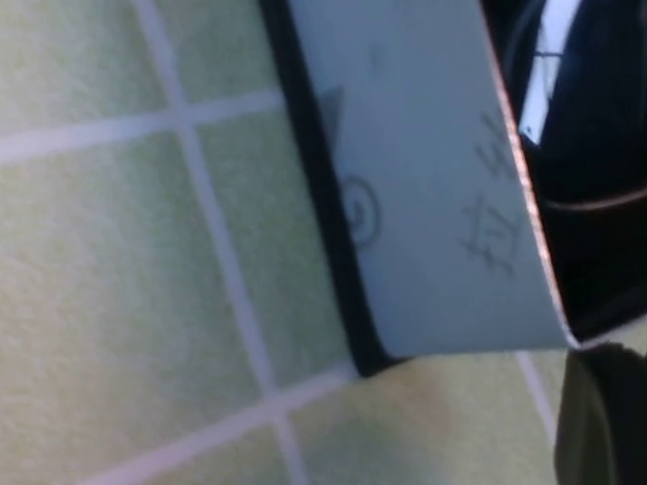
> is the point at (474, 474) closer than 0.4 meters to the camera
Yes.
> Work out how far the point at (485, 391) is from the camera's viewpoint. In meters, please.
About 0.146 meters from the camera.
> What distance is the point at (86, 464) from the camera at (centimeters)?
About 10.9 centimeters.
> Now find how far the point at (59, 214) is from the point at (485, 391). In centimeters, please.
Looks like 7.6 centimeters.
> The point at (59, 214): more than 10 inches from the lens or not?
No.
